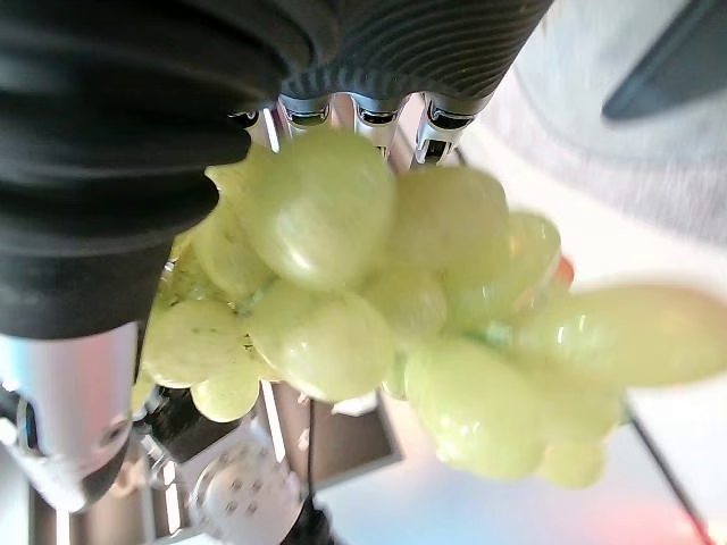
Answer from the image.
<question>camera to the point at <403, 52> longer than camera to the point at <255, 376>?</question>
<answer>no</answer>
<question>Farther one, the point at <92, 357> or the point at <532, 219>?</question>
<answer>the point at <532, 219></answer>
<question>Work out how far the point at <362, 357> is from the camera's viewpoint. Answer in mm.</question>
<answer>87 mm</answer>
<question>How far away does the point at <393, 185> sit from the point where this was shot, in mm?</question>
<answer>95 mm</answer>
<question>Camera-to-point at <427, 200> range, in mm?</question>
<answer>97 mm</answer>
<question>How far apart are the point at <255, 376> and the point at <362, 357> in real space, point to point, in mm?</question>
<answer>46 mm</answer>
